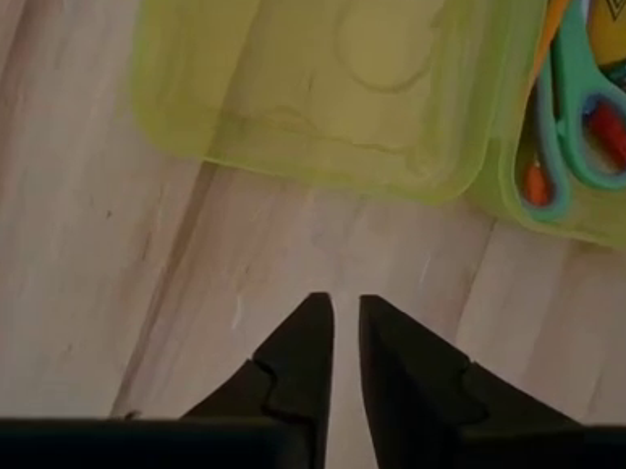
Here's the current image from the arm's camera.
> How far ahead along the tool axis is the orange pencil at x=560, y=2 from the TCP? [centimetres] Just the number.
14.6
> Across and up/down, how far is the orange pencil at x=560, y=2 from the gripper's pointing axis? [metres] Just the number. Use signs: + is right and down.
+0.099, -0.073
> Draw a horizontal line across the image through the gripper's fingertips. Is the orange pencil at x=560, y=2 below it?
no
